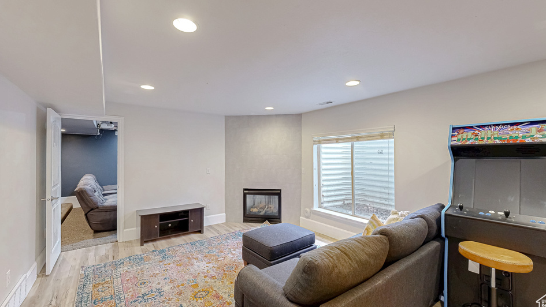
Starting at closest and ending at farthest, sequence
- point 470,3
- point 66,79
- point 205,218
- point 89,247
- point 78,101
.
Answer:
point 470,3, point 66,79, point 78,101, point 89,247, point 205,218

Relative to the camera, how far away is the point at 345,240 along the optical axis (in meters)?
1.44

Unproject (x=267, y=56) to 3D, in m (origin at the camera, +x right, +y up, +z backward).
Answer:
(-0.05, 0.84, -2.00)

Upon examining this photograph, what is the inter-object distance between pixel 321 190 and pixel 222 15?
3.62 metres

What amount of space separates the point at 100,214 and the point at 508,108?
19.5 ft

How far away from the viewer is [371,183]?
373 cm

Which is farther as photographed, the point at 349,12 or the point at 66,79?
the point at 66,79

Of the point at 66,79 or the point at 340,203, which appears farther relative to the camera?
the point at 340,203

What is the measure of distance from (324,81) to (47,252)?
3729 millimetres

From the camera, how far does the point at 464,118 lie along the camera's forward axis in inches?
103

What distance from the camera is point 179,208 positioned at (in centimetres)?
405

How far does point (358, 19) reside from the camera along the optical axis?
58.3 inches

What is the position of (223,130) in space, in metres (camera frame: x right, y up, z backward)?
(-1.04, 0.49, -4.83)

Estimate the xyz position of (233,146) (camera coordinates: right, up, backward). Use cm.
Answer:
(-84, 14, -485)

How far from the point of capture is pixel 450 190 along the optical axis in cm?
225

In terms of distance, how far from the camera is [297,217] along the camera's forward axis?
15.3 ft

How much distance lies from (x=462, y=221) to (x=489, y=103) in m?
1.36

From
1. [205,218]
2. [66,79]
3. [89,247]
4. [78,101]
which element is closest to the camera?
[66,79]

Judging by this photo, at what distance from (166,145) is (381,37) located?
371 centimetres

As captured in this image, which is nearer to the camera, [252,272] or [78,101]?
[252,272]

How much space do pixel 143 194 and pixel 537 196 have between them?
4.78 m

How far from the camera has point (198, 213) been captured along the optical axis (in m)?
4.12

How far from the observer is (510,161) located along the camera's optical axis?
6.90ft
